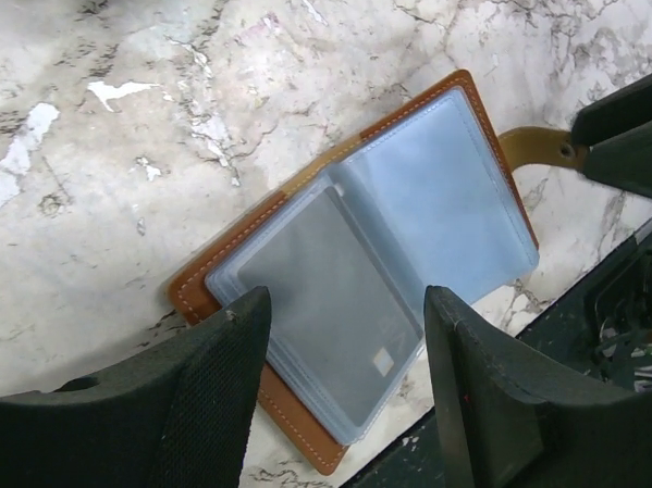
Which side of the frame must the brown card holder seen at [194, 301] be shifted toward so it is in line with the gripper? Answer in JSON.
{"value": "right"}

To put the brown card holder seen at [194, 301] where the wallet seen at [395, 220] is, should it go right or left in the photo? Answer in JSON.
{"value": "right"}

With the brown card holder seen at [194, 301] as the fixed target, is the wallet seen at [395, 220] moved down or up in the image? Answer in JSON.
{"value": "down"}

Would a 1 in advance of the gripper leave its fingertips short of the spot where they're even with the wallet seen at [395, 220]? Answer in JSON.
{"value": true}

